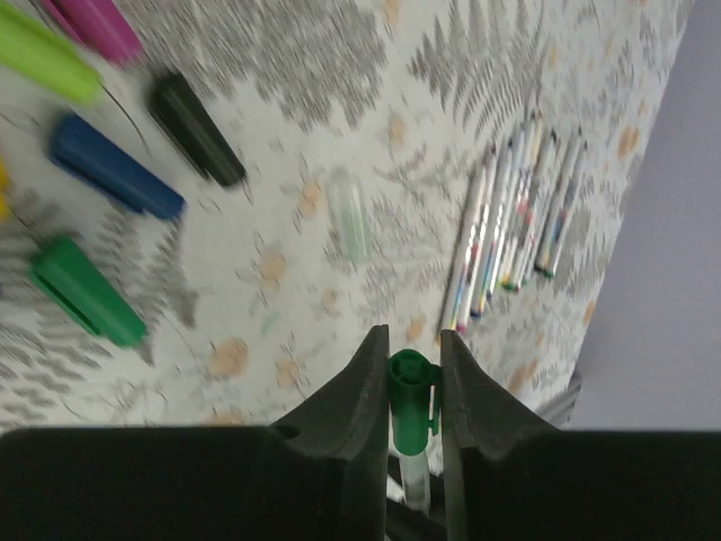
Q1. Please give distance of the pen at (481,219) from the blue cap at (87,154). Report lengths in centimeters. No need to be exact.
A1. about 24cm

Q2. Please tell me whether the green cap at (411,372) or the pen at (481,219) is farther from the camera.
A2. the pen

